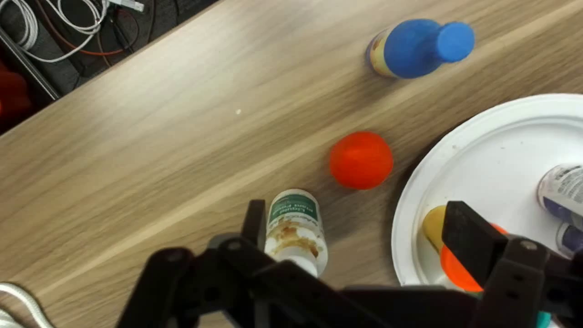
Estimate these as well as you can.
[INFO] deeper of the orange ball near x=361, y=160 and the blue bottle near x=412, y=47: orange ball
[INFO] gripper opening for the orange ball near x=361, y=160 (inches): 1.7
[INFO] the blue bottle near x=412, y=47 to the orange ball near x=361, y=160 straight line (inches): 3.1
